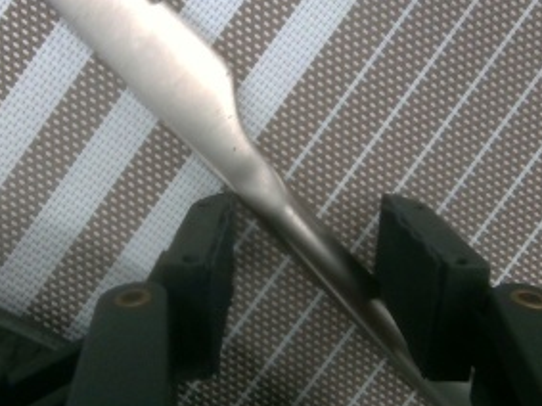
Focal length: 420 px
Report the point-to-point distance between the point at (64, 157) and the knife near (179, 83).
A: 2.2 cm B: 1.3 cm C: 3.5 cm D: 5.8 cm
C: 3.5 cm
Pick the farther one: the point at (414, 303) or the knife near (179, 83).
A: the knife near (179, 83) B: the point at (414, 303)
A: the knife near (179, 83)
which one closer to camera, the point at (64, 157) or the point at (198, 259)?
A: the point at (64, 157) B: the point at (198, 259)
B: the point at (198, 259)
Depth estimate for the point at (87, 253), please.
A: 10.9 cm B: 6.7 cm
A: 10.9 cm
What's the distance to the point at (16, 236) from the camera position?
A: 37.2 cm B: 20.0 cm C: 10.8 cm
C: 10.8 cm
